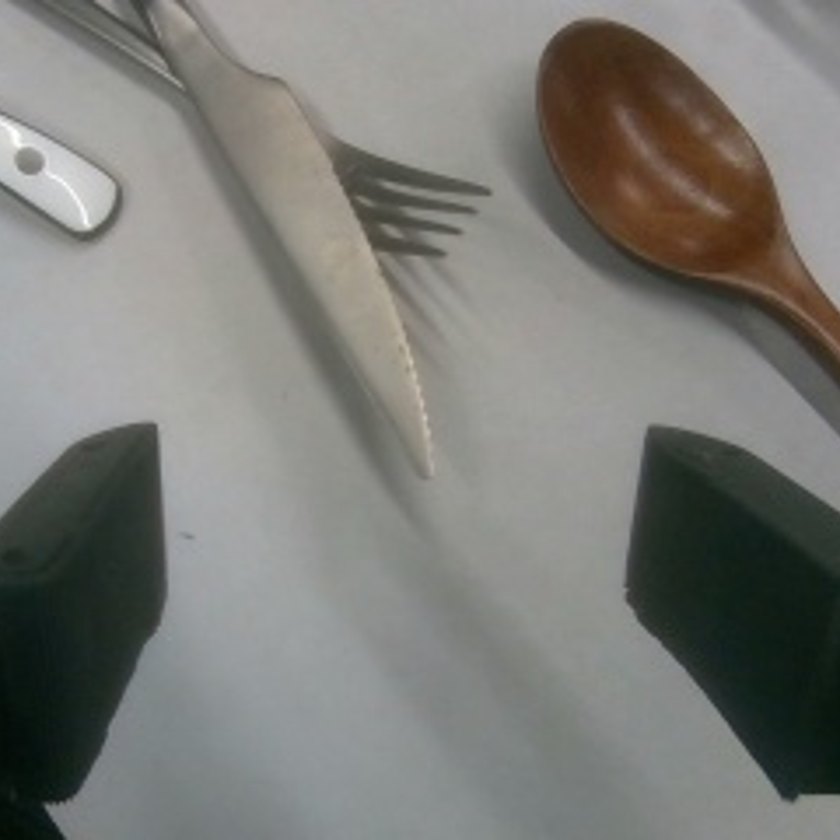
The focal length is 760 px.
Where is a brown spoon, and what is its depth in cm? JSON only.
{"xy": [656, 159], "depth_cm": 16.1}
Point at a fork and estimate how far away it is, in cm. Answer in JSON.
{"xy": [376, 180], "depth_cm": 18.0}
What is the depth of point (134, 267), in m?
0.177
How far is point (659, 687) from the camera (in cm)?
15.6
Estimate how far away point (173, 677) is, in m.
0.159
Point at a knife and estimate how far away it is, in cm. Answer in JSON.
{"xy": [253, 113], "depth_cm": 17.2}
